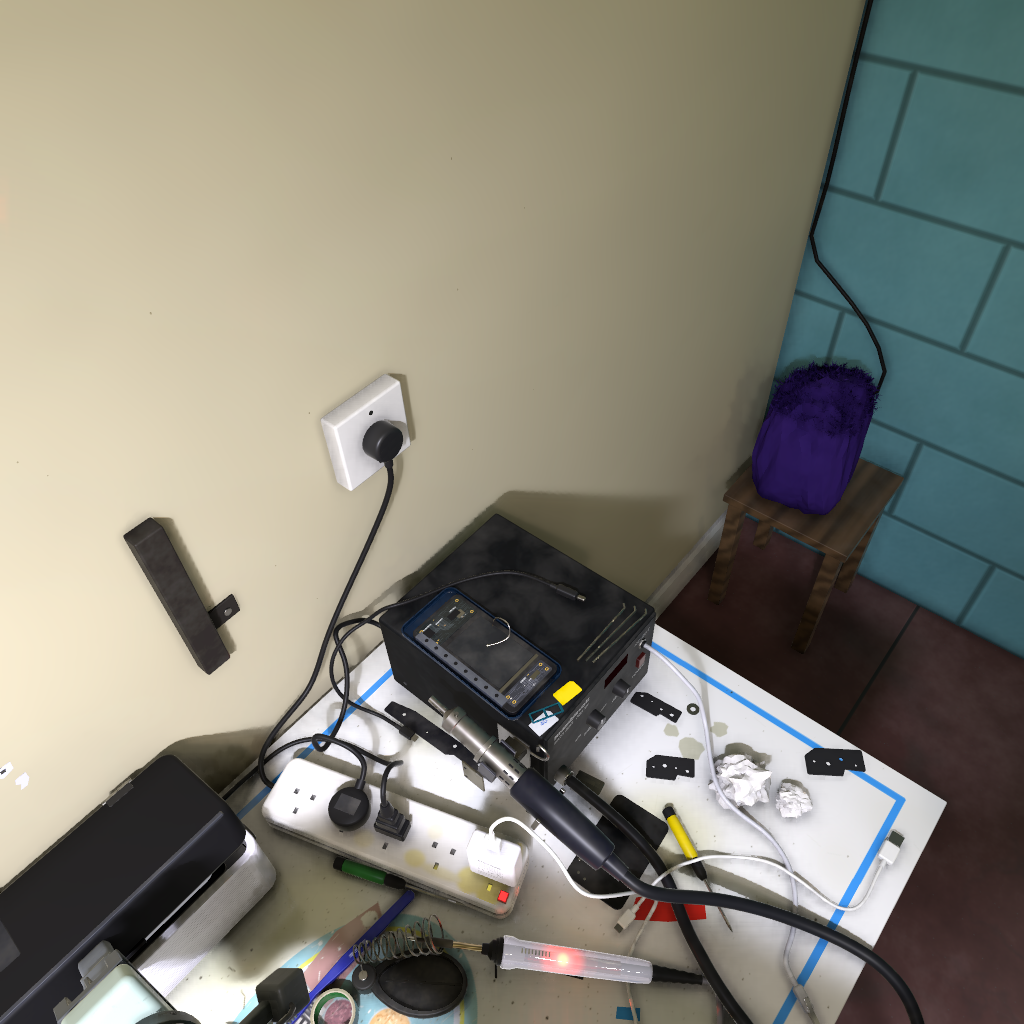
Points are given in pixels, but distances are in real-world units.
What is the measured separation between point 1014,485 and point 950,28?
80.4 cm

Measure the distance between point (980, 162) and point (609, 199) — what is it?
0.710 meters

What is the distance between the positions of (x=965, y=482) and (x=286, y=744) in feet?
4.522

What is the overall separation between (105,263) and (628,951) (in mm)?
707

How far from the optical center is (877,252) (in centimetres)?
148.6

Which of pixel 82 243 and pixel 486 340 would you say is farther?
pixel 486 340

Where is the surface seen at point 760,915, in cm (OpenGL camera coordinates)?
(22.4, -36.4, -76.1)

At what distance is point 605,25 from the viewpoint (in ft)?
2.692

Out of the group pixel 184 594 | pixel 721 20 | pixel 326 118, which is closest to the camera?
pixel 326 118

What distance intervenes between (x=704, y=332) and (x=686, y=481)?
370 millimetres

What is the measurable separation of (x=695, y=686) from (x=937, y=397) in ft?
3.123

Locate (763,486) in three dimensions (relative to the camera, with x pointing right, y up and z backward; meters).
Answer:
(0.490, 0.050, -1.645)

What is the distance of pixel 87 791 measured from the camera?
753mm

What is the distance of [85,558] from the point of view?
0.635 m

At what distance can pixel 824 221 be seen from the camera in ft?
4.974

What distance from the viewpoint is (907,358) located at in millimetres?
1569

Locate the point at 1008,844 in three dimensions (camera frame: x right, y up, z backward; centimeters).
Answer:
(91.2, -61.1, -155.2)

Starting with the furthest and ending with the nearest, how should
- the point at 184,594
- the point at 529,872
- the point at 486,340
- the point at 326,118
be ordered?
the point at 486,340 > the point at 529,872 > the point at 184,594 > the point at 326,118

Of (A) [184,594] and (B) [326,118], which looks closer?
(B) [326,118]

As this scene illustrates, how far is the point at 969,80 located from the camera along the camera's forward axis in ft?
4.071

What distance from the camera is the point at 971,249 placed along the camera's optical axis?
138.0 cm

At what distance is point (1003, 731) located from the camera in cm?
170.1

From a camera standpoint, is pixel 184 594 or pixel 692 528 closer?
pixel 184 594
